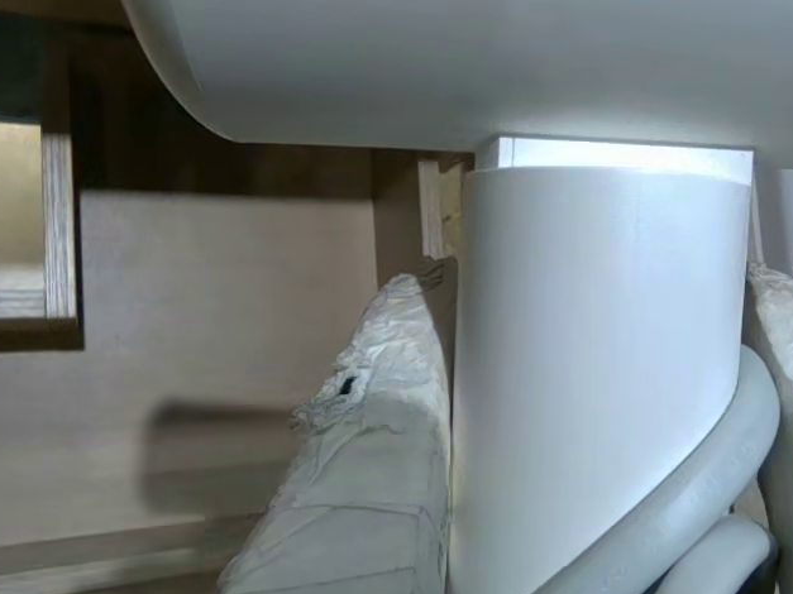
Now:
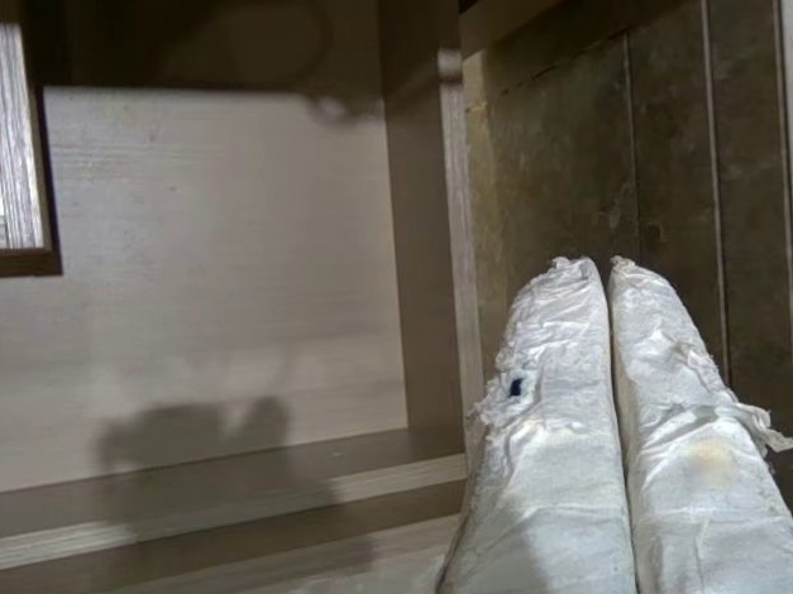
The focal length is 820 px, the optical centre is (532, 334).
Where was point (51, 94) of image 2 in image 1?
[87, 196]
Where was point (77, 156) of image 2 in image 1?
[105, 248]
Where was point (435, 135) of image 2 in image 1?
[415, 226]
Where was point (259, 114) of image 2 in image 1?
[263, 215]
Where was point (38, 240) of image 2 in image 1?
[71, 312]
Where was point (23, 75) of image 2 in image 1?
[70, 175]
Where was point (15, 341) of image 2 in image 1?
[38, 408]
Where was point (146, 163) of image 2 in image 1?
[163, 255]
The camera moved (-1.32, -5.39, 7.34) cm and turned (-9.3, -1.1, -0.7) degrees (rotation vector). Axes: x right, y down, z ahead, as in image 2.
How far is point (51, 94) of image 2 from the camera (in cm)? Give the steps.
Match in image 1: (87, 196)
Lens distortion: small
With the camera's turn undone = (87, 196) rotated by (9.3, 1.1, 0.7) degrees = (92, 51)
Parallax in y = 51 − 94 = -43 px
Pixels from centre = 51 − 334 = -283 px
Depth = (focal length × move down − pixels from centre × move ahead) ÷ parallax = (820 × (-5.39) − (-283) × 7.34) ÷ (-43) = (-4419.8 − (-2077.22)) ÷ (-43) = -2342.58 ÷ (-43) = 54.5 cm
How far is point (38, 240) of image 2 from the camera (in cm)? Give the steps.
Match in image 1: (71, 312)
Lens distortion: small
With the camera's turn undone = (71, 312) rotated by (9.3, 1.1, 0.7) degrees = (84, 172)
Parallax in y = 172 − 240 = -68 px
Pixels from centre = 172 − 334 = -162 px
Depth = (focal length × move down − pixels from centre × move ahead) ÷ parallax = (820 × (-5.39) − (-162) × 7.34) ÷ (-68) = (-4419.8 − (-1189.08)) ÷ (-68) = -3230.72 ÷ (-68) = 47.5 cm
